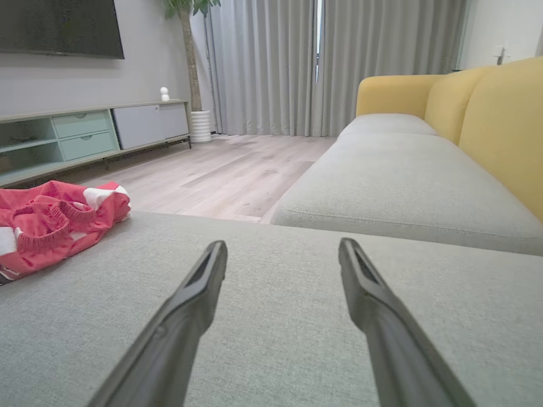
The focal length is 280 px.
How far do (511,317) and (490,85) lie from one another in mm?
1194

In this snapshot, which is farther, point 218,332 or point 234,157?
point 234,157

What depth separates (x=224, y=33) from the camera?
145.00 inches

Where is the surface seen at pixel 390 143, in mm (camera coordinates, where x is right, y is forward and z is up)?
(464, 1093, 232)

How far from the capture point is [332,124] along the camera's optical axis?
3567 mm

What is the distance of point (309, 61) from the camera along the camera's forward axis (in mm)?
3442

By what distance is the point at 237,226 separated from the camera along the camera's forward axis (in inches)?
17.90

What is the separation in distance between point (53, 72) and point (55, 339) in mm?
2573

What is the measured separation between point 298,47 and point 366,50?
787mm

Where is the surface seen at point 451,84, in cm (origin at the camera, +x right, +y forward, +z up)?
(106.4, 165.0, 70.3)

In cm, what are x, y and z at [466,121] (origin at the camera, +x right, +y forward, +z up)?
(90.0, 127.8, 38.1)

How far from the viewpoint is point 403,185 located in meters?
0.64

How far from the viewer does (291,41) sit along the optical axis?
3.44 meters

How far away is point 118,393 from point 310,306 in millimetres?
222

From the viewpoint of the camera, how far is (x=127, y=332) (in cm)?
24.5

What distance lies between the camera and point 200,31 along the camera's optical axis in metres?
3.69

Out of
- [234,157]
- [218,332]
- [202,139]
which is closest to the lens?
[218,332]

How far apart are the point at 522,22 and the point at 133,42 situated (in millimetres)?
3004

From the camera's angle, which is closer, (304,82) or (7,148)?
(7,148)

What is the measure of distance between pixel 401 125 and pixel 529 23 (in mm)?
773

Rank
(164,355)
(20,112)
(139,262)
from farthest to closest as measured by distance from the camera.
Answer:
(20,112)
(139,262)
(164,355)

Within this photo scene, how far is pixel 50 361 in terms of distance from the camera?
22.3cm

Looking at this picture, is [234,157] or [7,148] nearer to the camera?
[7,148]
